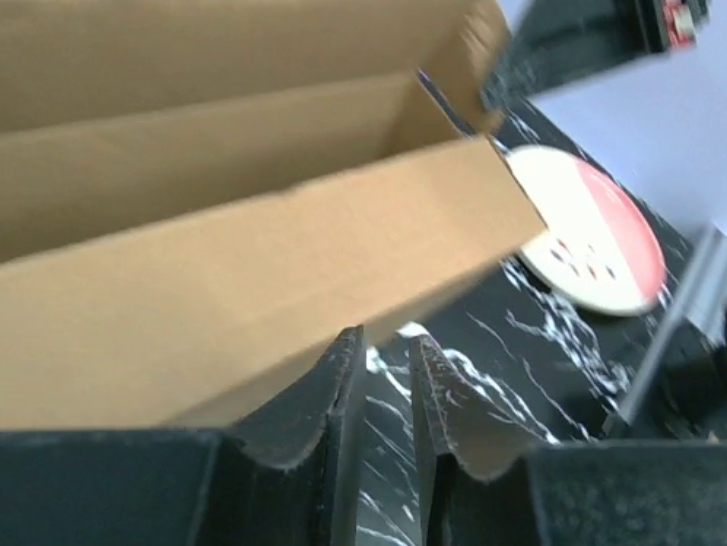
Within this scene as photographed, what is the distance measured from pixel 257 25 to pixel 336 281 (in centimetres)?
9.7

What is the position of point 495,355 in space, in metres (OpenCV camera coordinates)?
(0.108, 0.067, 0.460)

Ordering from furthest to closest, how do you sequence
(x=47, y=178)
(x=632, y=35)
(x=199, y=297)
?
(x=632, y=35) > (x=47, y=178) > (x=199, y=297)

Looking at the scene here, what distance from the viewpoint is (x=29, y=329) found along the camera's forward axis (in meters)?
0.158

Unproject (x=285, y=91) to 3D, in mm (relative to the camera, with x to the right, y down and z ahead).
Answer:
(-34, -79, 250)

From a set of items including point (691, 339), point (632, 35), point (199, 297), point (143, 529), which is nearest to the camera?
point (143, 529)

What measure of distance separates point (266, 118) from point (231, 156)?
0.079 feet

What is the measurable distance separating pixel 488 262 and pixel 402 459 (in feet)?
0.608

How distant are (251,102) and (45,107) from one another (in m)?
0.079

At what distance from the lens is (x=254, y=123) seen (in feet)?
0.835

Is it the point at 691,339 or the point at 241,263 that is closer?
the point at 241,263

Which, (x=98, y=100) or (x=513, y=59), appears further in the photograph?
(x=513, y=59)

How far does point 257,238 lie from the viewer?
7.94 inches

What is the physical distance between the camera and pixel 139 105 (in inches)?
8.30

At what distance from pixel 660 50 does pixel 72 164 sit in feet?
0.798

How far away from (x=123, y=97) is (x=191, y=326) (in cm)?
8.7

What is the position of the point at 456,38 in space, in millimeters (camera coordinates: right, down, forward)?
(46, -117, 280)

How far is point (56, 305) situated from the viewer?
0.536 ft

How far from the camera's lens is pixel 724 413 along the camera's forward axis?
455 mm

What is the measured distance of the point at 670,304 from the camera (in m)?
0.589

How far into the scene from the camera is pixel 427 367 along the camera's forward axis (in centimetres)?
11.4

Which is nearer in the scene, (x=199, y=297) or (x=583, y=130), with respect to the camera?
(x=199, y=297)

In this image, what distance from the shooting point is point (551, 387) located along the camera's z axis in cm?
46.4
